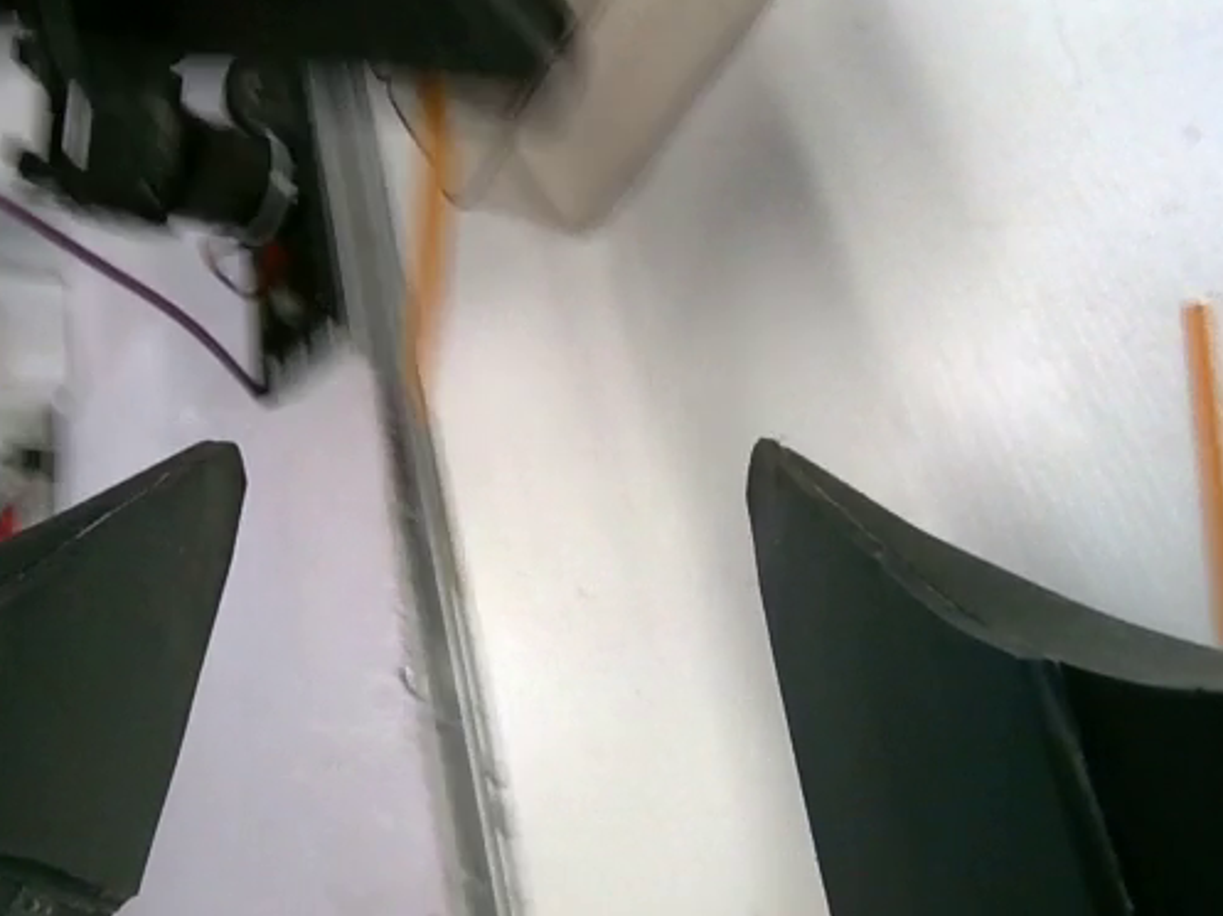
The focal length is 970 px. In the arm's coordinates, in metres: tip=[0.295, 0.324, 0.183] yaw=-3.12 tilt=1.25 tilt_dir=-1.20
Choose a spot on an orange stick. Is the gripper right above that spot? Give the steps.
Orange stick: pixel (1219, 523)
Where the gripper would land: (954, 513)
Error right in the image ~ 0.061 m
Error up in the image ~ -0.005 m
Image right, in the arm's axes = (cos(yaw), sin(yaw)) = (cos(-3.12), sin(-3.12)) = (-1.000, -0.022)
Image up, in the arm's axes = (-sin(yaw), cos(yaw)) = (0.022, -1.000)
Move = error right * image right + error up * image up = 0.061 * (-1.000, -0.022) + (-0.005) * (0.022, -1.000) = (-0.061, 0.004) m
New position = tip + move = (0.295, 0.324) + (-0.061, 0.004) = (0.234, 0.328) m
Length of the move = sqrt((-0.061)**2 + 0.004**2) = 0.061 m
Lined up (within 0.02 m)? 0.061 >= 0.02, so no
